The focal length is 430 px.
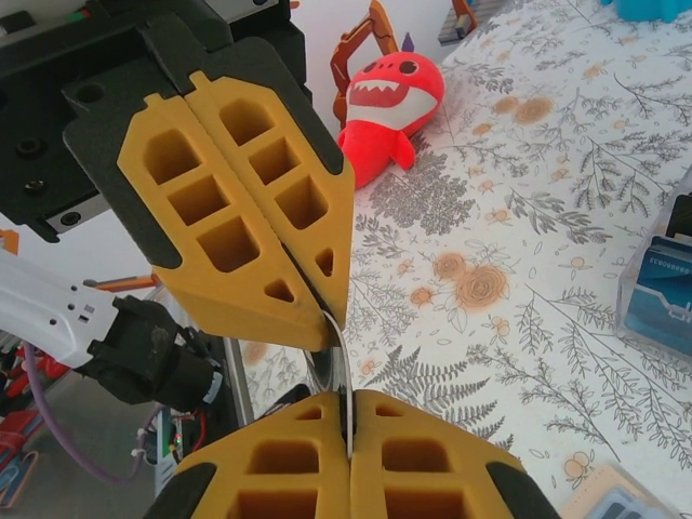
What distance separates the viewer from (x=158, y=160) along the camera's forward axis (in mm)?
96

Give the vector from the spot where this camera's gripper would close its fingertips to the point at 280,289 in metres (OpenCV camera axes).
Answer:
(-0.016, -0.027, 0.002)

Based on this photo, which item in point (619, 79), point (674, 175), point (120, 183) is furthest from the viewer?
point (619, 79)

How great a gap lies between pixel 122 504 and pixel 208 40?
21.36 inches

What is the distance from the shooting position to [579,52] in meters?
0.468

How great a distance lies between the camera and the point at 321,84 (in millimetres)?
677

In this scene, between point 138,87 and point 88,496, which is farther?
point 88,496

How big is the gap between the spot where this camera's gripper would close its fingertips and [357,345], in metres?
0.321

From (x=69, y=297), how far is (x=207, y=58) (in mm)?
359

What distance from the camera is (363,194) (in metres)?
0.551

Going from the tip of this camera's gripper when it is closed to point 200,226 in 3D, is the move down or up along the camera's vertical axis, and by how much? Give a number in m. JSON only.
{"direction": "up", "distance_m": 0.041}

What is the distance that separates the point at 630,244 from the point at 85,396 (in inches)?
29.62

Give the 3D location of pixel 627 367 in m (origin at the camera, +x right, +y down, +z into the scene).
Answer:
(0.179, 0.069, 0.269)

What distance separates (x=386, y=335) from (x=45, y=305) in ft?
0.977

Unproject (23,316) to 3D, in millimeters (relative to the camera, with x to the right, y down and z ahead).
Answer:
(-269, 48, 350)

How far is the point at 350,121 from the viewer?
53.4cm

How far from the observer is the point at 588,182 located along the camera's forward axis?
14.37 inches

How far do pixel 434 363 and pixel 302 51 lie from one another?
27.5 centimetres

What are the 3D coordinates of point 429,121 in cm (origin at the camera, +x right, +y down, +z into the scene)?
(10.9, -18.0, 55.9)

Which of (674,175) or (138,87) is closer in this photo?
(138,87)

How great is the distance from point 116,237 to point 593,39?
71.0cm

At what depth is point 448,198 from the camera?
456mm

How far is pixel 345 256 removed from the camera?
10.0 cm

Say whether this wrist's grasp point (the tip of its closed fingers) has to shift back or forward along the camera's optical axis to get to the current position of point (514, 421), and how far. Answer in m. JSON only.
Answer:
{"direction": "forward", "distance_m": 0.196}

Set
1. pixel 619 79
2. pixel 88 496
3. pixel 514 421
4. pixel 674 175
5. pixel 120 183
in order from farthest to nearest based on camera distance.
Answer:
pixel 88 496, pixel 619 79, pixel 674 175, pixel 514 421, pixel 120 183

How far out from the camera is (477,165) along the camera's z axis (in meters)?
0.458

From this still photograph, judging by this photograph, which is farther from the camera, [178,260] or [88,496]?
[88,496]
